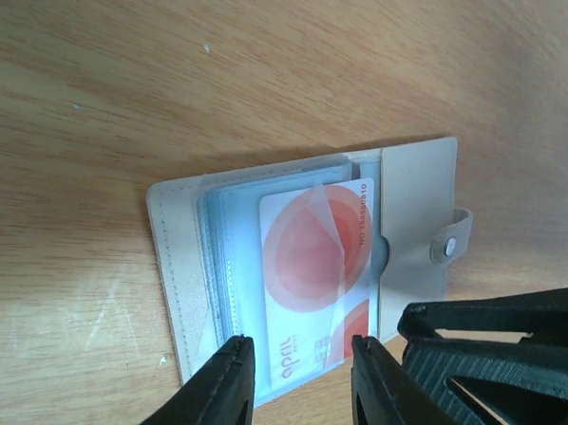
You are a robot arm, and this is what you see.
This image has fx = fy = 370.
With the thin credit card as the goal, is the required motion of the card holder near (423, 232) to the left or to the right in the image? Left.
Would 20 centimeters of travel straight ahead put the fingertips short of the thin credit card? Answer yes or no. No.
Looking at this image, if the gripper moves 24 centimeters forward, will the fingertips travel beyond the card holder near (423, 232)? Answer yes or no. Yes.
